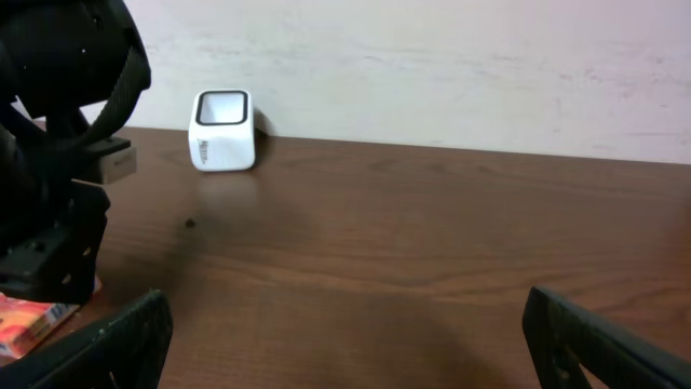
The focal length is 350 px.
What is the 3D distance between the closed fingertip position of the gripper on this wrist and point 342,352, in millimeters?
195

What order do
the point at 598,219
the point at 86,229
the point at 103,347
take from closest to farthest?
the point at 103,347 → the point at 86,229 → the point at 598,219

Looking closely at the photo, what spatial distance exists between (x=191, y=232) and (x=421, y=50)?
0.403m

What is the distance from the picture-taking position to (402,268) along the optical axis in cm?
34.8

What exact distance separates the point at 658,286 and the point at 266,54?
0.566 metres

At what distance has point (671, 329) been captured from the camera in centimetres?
29.5

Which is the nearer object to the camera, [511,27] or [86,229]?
[86,229]

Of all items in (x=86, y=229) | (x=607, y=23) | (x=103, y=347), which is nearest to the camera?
(x=103, y=347)

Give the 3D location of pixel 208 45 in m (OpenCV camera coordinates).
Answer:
(-0.211, -0.233, 0.552)

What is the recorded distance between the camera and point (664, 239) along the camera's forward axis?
15.69 inches

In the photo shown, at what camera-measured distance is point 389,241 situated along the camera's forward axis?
0.384 m

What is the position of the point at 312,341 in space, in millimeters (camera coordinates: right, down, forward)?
(-24, 117, 276)

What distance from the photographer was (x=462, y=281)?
0.336 m

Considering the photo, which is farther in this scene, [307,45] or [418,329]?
[307,45]

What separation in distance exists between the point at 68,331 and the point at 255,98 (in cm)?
41.6

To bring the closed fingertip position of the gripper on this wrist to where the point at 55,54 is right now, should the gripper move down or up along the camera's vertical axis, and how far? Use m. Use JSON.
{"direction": "up", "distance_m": 0.097}

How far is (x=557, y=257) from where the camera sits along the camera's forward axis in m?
0.369

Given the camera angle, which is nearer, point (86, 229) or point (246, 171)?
point (86, 229)

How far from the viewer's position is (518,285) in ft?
1.091

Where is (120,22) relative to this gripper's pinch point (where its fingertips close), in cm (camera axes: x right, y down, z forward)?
(-10.9, -11.9, 7.6)

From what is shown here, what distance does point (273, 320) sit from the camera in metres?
0.292

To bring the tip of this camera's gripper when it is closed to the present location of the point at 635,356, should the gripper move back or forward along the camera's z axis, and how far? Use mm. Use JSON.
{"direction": "back", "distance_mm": 36}

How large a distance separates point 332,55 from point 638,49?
1.407 ft

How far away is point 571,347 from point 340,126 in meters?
0.541

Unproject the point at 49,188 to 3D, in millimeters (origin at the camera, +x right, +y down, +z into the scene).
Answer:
(-173, -3, 205)

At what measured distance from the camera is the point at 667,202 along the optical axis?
46.7cm

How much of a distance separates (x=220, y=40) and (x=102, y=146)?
36.7cm
